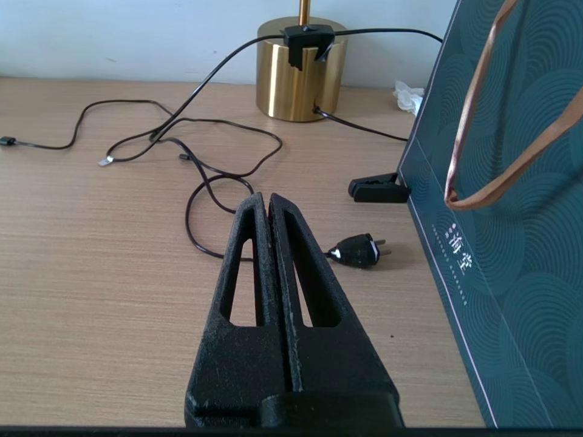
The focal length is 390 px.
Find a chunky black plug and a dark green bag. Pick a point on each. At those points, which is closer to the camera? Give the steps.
Chunky black plug: pixel (359, 250), depth ≈ 36.2 cm
Dark green bag: pixel (529, 243), depth ≈ 24.4 cm
Depths: 24.4 < 36.2
Closer: dark green bag
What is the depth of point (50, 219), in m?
0.42
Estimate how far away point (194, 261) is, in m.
0.38
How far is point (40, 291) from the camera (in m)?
0.35
